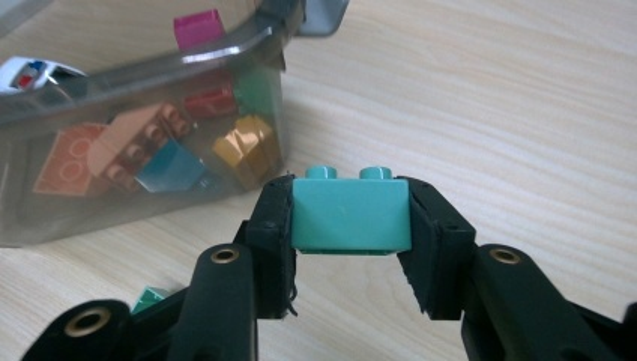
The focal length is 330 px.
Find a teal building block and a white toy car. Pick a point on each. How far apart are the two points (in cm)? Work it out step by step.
Teal building block: pixel (350, 212), depth ≈ 8.8 cm
White toy car: pixel (27, 72), depth ≈ 20.6 cm
Difference across the image ≈ 20.8 cm
Depth difference = 20.6 - 8.8 = 11.8 cm
Total distance = sqrt(difference across the image^2 + depth difference^2) = sqrt(20.8^2 + 11.8^2) = 23.9 cm
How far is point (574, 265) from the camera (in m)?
0.185
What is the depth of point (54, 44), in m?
0.276
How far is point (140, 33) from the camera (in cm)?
27.5
